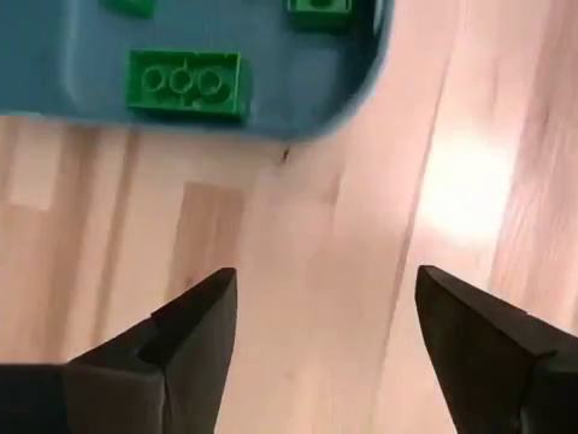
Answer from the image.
Operator: Point column 555, row 119 is how far from the camera?
Robot: 20.0 cm
Operator: Which one is less deep in the scene, point column 36, row 158 or point column 519, row 213?
Robot: point column 519, row 213
Operator: Does point column 410, row 232 or point column 28, row 265 sit farther from the camera?
Robot: point column 28, row 265
Operator: Compute the depth of point column 153, row 203 in camera coordinates.
Robot: 23.9 cm
Operator: What depth does the camera see point column 318, row 379 at?
Robot: 22.4 cm
Operator: how far away is point column 555, row 119 from point column 153, row 203
Robot: 22.7 cm
